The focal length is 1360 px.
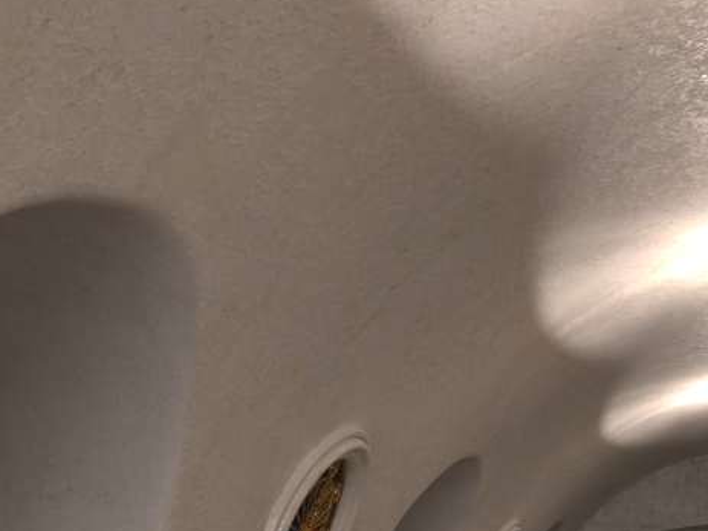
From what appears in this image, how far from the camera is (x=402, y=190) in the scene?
5.30 meters

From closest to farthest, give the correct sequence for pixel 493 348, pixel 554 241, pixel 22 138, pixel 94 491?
pixel 22 138, pixel 94 491, pixel 554 241, pixel 493 348

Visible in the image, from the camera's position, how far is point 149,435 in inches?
200

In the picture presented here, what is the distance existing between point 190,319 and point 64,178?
3.95 ft

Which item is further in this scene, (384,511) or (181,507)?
(384,511)

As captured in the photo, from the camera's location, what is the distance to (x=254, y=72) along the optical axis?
396 cm

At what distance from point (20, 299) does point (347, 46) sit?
5.05ft

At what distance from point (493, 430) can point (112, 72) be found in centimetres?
644

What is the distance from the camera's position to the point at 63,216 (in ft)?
13.7

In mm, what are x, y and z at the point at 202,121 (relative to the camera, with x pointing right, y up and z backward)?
(-438, 413, -3950)

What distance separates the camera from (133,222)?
416 cm

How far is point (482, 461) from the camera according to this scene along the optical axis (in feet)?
32.5

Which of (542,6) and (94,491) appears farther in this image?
(94,491)

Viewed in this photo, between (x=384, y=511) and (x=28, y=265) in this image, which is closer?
(x=28, y=265)

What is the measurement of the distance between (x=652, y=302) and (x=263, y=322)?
14.1 feet

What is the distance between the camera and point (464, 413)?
856cm

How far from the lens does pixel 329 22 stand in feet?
13.2

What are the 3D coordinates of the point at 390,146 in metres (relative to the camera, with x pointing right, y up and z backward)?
(0.13, 0.43, -4.92)

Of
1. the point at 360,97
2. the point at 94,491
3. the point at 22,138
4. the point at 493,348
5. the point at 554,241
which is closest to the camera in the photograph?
the point at 22,138

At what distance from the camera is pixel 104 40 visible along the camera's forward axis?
11.1ft

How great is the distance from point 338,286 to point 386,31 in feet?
5.14

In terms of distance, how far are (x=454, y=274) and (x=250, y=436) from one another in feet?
4.55

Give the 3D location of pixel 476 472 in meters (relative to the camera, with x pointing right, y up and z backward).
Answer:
(0.92, -1.55, -10.08)
